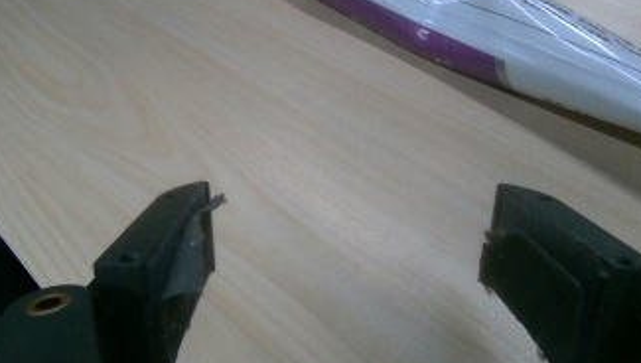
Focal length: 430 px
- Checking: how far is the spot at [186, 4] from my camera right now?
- 21.4 cm.
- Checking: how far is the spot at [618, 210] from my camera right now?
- 13.8 cm.
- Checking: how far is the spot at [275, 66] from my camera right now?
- 18.6 cm.
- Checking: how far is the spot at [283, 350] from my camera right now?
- 12.8 cm.
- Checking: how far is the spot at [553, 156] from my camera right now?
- 14.9 cm.
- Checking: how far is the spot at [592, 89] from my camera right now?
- 13.3 cm.
